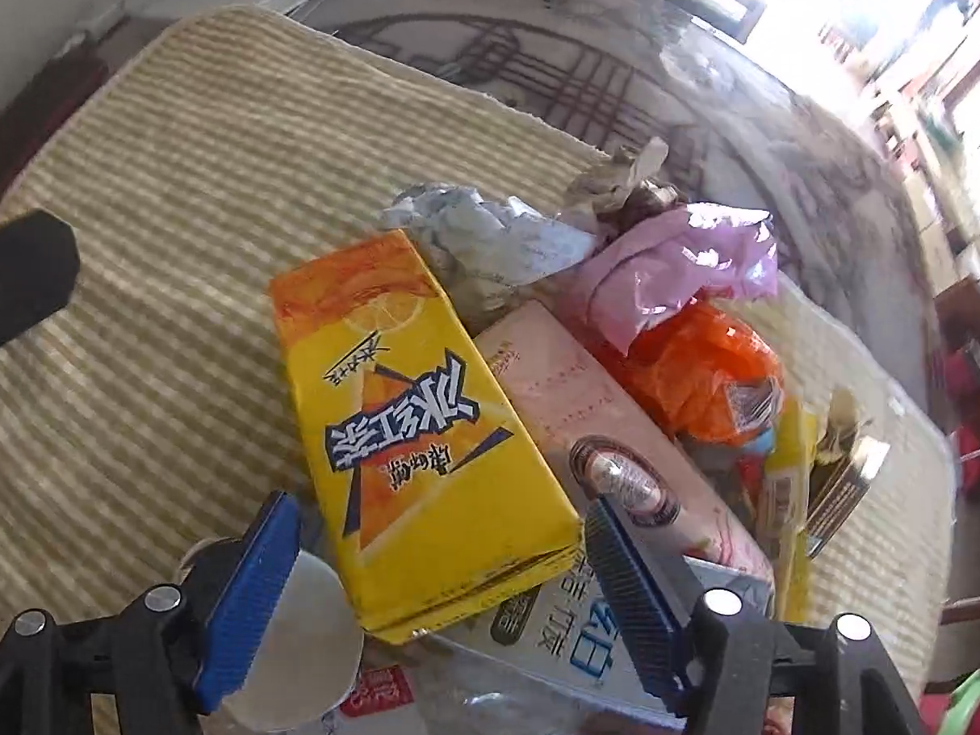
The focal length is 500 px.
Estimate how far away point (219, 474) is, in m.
0.189
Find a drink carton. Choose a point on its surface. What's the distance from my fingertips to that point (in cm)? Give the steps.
Where the fingertips would meet: at (446, 514), depth ≈ 12.9 cm
Drink carton: at (410, 415), depth ≈ 13.1 cm
Forward = object depth − fingertip depth = 13.1 − 12.9 = 0.2 cm
Right of the fingertips ≈ -1.0 cm
Down from the fingertips ≈ -2.7 cm
Straight-line distance = √(forward² + right² + down²) = √(0.2² + (-1.0)² + (-2.7)²) = 2.9 cm
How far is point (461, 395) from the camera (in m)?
0.131
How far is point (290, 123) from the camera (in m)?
0.259
